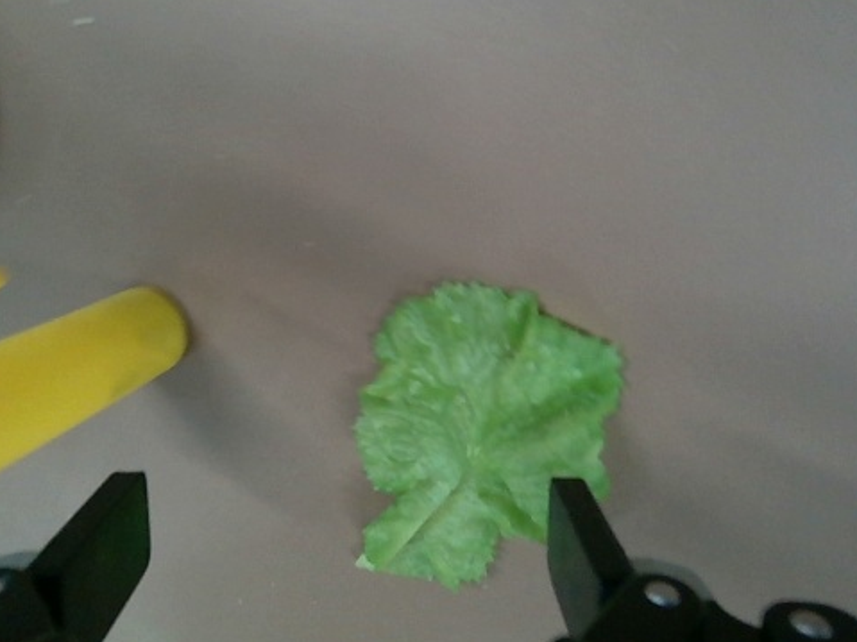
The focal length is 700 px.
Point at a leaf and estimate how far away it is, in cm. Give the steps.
Location: (489, 399)
Edge pixels: (359, 420), (598, 454)
Size in pixels = sqrt((598 - 359)^2 + (454 - 420)^2) = 241 px
Real size ≈ 10.7 cm
Depth = focal length * real size / size in pixels = 700 * 10.7 / 241 = 31.1 cm
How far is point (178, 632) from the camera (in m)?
0.41
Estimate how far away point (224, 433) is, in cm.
36.8
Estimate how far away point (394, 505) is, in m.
0.33
